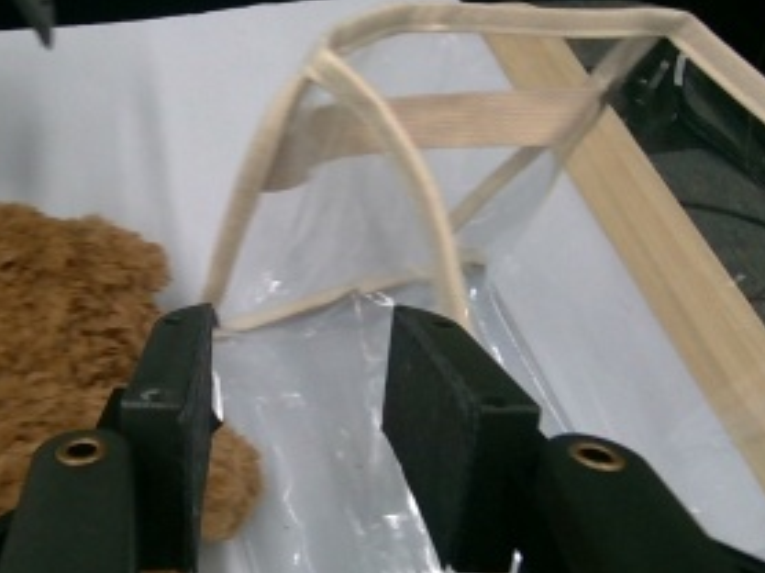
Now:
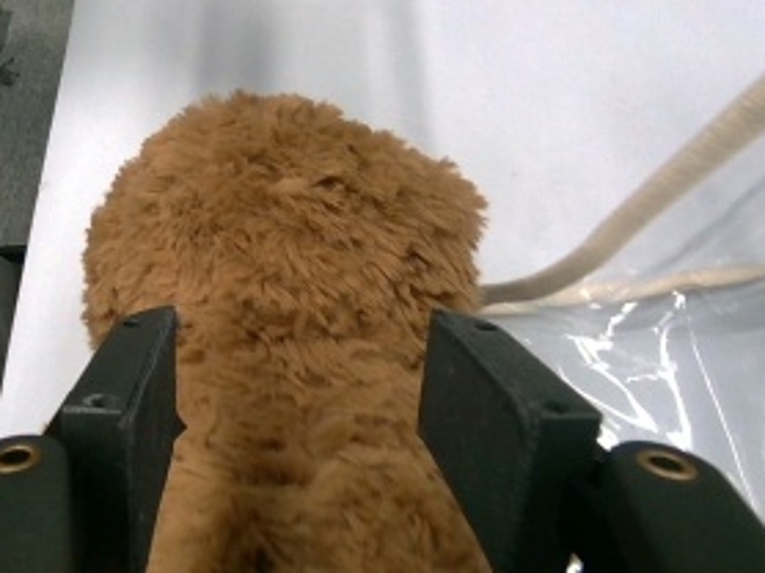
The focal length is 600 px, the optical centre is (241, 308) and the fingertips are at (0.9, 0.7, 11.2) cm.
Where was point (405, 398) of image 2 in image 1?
[69, 406]
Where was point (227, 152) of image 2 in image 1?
out of view
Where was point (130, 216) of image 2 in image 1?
out of view
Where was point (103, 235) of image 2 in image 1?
out of view
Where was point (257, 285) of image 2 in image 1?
out of view
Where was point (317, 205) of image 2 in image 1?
out of view
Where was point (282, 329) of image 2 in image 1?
out of view
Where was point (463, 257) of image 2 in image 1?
[136, 302]
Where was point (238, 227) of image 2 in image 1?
out of view
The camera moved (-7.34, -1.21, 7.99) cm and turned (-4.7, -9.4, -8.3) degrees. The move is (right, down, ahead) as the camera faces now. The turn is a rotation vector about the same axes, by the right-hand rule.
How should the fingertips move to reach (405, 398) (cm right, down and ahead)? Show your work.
Same point in image 1: (69, 406)
Lens distortion: small
Without the rotation = (69, 406) rotated by (4.7, 9.4, 8.3) degrees = (164, 336)
Shift in x = 164 - 405 = -241 px
Pixels from centre = 164 - 241 = -77 px
Depth = (focal length × move right - pixels from centre × move ahead) / shift = (600 × (-7.34) - (-77) × 7.99) / (-241) = (-4404 - (-615.23)) / (-241) = -3788.77 / (-241) = 15.7 cm
Right of the camera = (x - centre x) × depth / focal length = (405 - 241) × 15.7 / 600 = 4.3 cm
Down from the camera = (y - centre y) × depth / focal length = (398 - 308) × 15.7 / 600 = 2.4 cm
Offset = (right, down, depth) - fingertips = (4.3, 2.4, 15.7) - (0.9, 0.7, 11.2) = (3.4, 1.7, 4.5) cm
Would closing now pinch that exact spot? no
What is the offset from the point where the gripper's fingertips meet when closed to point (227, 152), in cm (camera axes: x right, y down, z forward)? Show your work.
Same point in image 1: out of view, so can't triangulate
Estimated depth ≈ 17.0 cm
Right of the camera = (x - centre x) × depth / focal length = (227 - 241) × 17.0 / 600 = -0.4 cm
Down from the camera = (y - centre y) × depth / focal length = (152 - 308) × 17.0 / 600 = -4.4 cm
Offset = (right, down, depth) - fingertips = (-0.4, -4.4, 17.0) - (0.9, 0.7, 11.2) = (-1.3, -5.1, 5.8) cm
Would closing now pinch that exact spot? no
